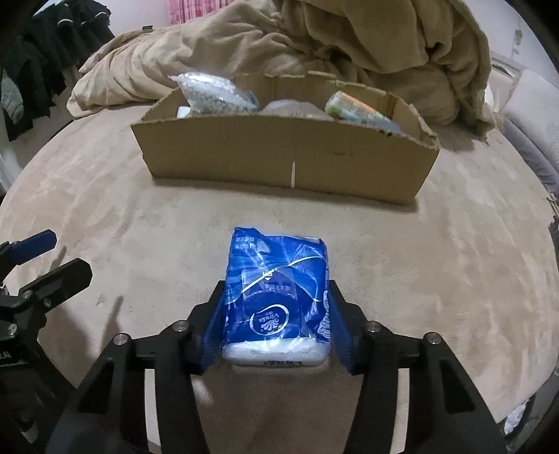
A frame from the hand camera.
(1) Point to the cardboard box.
Solution: (283, 150)
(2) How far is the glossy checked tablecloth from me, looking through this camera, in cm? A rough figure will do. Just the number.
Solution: Not in the image
(3) Do you see a blue tissue pack anywhere? (yes/no)
Solution: Yes
